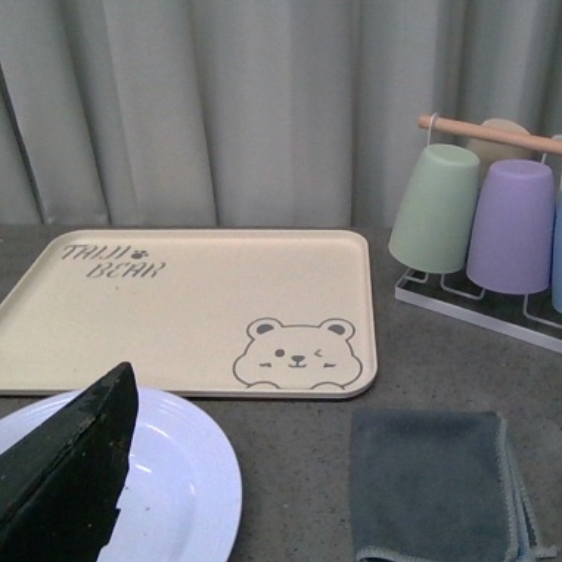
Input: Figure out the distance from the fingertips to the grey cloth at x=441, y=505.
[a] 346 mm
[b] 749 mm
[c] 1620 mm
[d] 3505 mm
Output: [a]
